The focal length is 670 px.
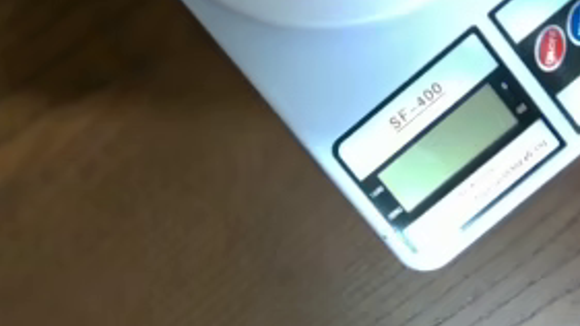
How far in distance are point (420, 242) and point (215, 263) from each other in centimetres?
8.1

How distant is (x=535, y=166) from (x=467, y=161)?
0.03 metres

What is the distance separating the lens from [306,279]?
0.875 ft

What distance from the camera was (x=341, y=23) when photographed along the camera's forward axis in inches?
9.05

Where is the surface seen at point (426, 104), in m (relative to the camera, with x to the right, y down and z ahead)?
(0.049, -0.021, 0.244)

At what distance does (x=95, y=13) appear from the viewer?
10.61 inches

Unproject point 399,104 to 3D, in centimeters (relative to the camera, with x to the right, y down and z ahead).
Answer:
(3.9, -2.1, 24.3)

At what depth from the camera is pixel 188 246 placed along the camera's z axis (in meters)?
0.27

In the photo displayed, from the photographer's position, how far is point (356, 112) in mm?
243

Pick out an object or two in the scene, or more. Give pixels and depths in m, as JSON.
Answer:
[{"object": "white scale", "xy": [523, 85], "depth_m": 0.244}]

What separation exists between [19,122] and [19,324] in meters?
0.08

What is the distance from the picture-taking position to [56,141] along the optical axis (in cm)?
27.1

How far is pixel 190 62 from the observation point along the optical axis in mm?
268

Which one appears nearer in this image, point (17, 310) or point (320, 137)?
point (320, 137)

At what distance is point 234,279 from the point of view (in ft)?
0.88

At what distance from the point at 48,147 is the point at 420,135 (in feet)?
0.48

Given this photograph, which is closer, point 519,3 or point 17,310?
point 519,3
